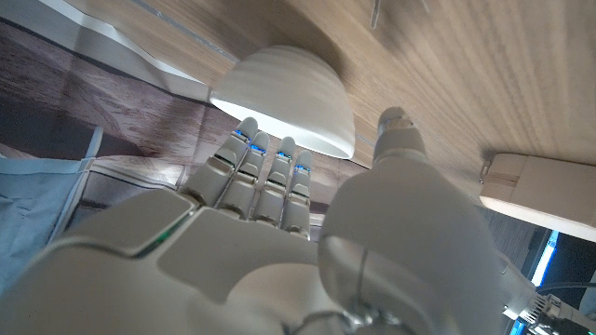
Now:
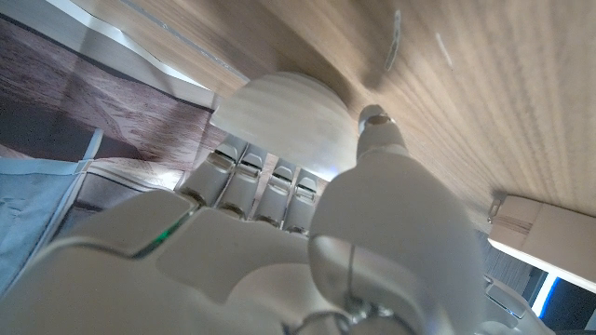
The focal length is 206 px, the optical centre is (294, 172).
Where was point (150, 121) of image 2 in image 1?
[147, 117]
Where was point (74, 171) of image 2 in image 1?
[77, 170]
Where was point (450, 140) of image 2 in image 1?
[437, 98]
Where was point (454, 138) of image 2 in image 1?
[441, 95]
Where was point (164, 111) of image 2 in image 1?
[160, 107]
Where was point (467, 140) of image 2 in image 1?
[452, 96]
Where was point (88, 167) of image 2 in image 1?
[91, 165]
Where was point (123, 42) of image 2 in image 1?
[116, 38]
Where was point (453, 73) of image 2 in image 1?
[431, 20]
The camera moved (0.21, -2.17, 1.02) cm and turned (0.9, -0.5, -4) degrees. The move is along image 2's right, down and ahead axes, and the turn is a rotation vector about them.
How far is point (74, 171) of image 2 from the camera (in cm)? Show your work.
In image 1: (77, 170)
Lens distortion: small
Without the rotation = (77, 170) rotated by (-0.9, 0.5, 4) degrees = (81, 158)
Parallax in y = 158 − 171 = -13 px
Pixels from centre = 158 − 172 = -14 px
Depth = (focal length × move down − pixels from centre × move ahead) / parallax = (206 × (-2.17) − (-14) × 1.02) / (-13) = (-447.02 − (-14.28)) / (-13) = -432.74 / (-13) = 33.3 cm
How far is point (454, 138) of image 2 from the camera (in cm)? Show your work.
In image 1: (441, 95)
Lens distortion: small, but non-square pixels can throw off triangulation
Estimated depth ≈ 15.2 cm
